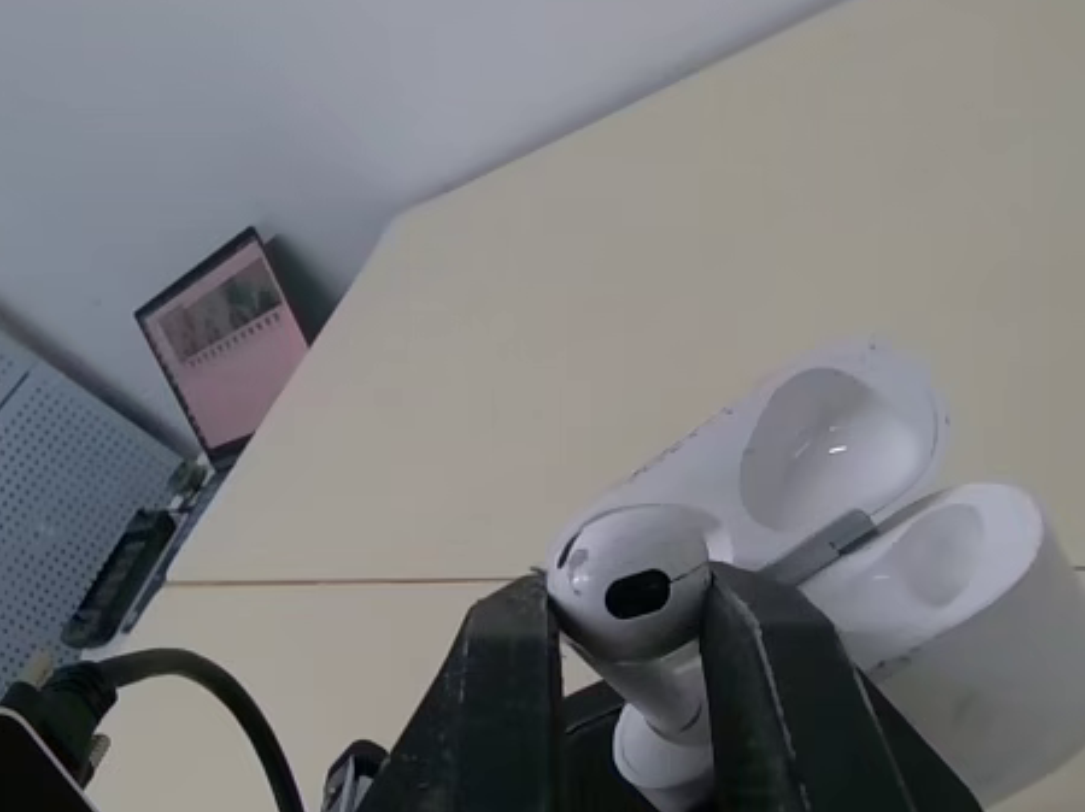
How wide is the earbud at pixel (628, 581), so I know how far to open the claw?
1.6 cm
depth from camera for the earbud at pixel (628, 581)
9.4 cm
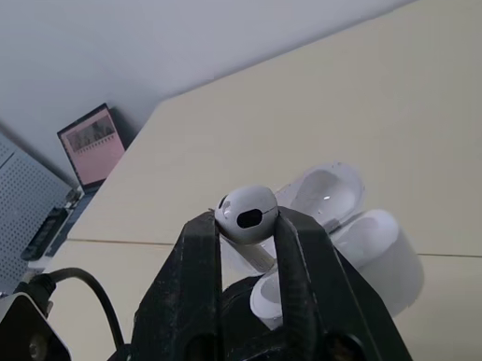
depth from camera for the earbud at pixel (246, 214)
9.4 cm
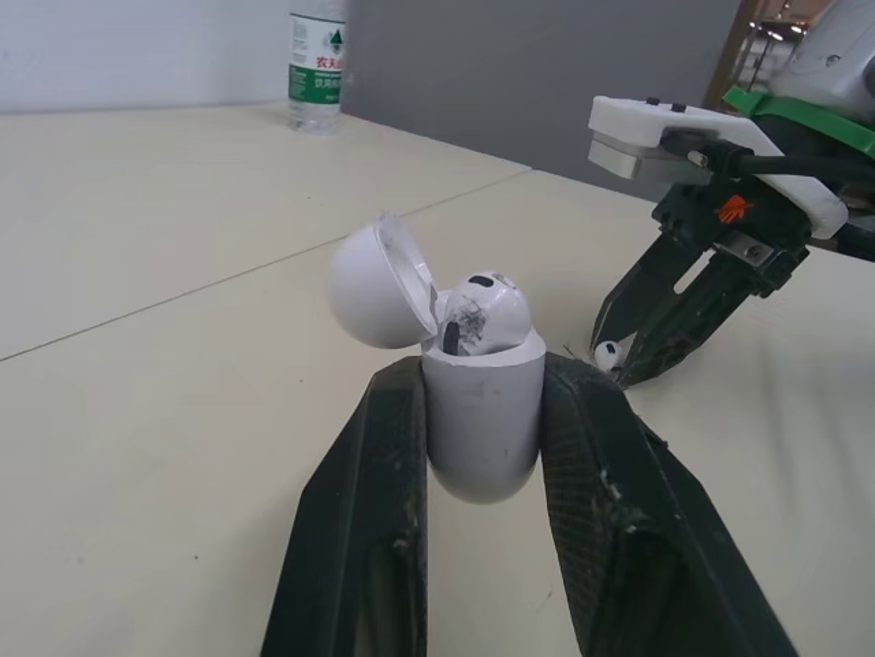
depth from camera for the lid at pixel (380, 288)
8.1 cm
